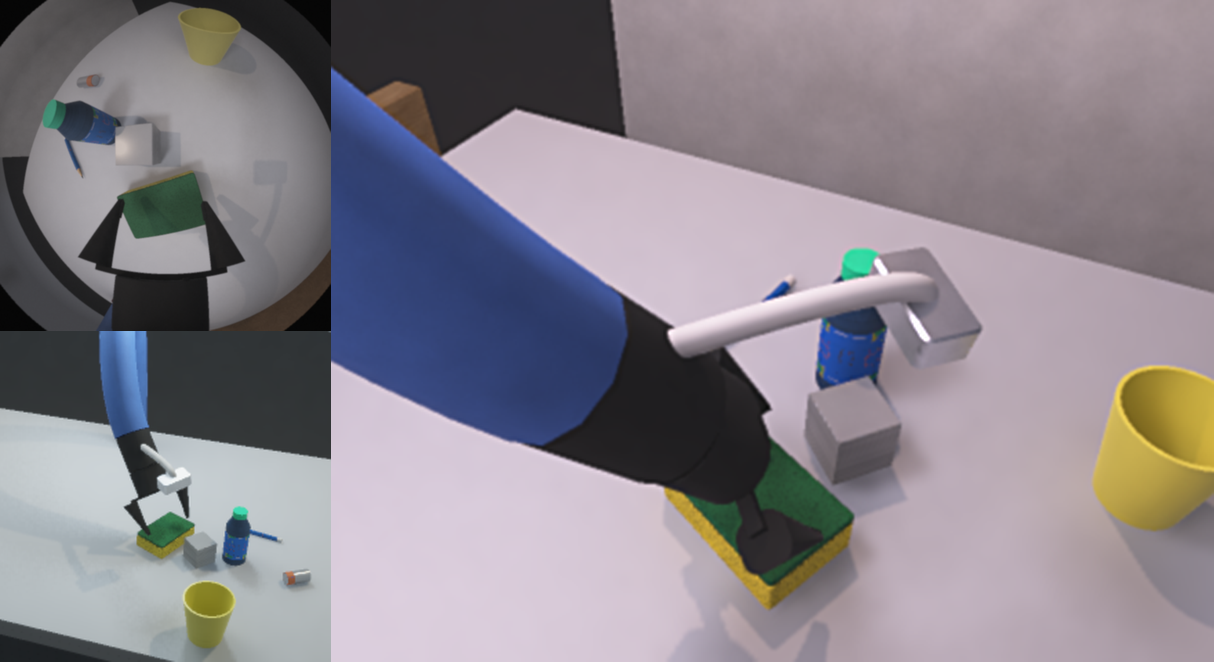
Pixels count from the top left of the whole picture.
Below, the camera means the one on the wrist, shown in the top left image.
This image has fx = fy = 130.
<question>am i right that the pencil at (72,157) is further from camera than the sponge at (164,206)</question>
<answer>Yes.</answer>
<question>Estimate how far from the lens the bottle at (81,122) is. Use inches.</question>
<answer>About 4.3 in.</answer>
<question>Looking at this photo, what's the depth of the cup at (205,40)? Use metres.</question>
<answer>About 0.102 m.</answer>
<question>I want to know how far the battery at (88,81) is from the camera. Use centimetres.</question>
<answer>About 17.8 cm.</answer>
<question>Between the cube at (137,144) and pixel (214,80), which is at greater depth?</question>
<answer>Pixel (214,80).</answer>
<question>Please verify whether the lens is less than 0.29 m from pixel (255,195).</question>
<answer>Yes.</answer>
